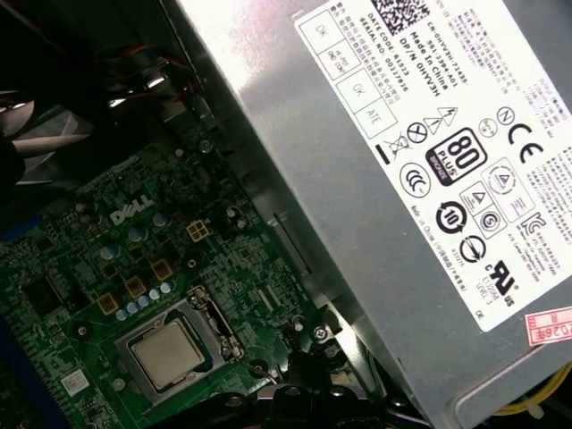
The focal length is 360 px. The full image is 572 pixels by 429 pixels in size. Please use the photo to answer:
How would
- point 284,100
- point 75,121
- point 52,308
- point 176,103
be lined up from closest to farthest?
1. point 284,100
2. point 75,121
3. point 176,103
4. point 52,308

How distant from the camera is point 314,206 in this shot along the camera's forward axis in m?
0.07

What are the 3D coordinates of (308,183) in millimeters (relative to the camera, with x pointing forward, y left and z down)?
(74, -5, -7)

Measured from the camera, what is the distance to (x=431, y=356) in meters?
0.07

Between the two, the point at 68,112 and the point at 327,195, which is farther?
the point at 68,112

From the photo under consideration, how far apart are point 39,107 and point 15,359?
16.2 centimetres

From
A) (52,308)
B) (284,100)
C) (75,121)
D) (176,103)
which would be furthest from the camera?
(52,308)

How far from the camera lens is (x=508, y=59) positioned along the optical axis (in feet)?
0.25

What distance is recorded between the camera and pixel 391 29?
0.246 ft

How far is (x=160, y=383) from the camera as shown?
0.677ft

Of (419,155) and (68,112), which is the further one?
(68,112)

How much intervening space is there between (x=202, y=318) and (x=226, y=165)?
0.302ft

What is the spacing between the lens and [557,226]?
7.7cm

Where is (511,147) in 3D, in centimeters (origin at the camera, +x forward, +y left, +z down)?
(7.6, -4.9, -1.6)

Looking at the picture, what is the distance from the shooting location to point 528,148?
77 mm

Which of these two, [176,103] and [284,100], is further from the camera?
[176,103]

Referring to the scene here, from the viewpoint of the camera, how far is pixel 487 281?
0.249 ft

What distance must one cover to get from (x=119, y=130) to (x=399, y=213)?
123 millimetres

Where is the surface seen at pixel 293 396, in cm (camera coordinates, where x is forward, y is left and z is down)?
(10.1, -0.3, 5.1)

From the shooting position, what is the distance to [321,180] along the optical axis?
0.07 meters

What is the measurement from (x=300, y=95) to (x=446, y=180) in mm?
36

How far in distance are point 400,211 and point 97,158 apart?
0.13 meters

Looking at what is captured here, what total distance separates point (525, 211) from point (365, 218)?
0.04 metres
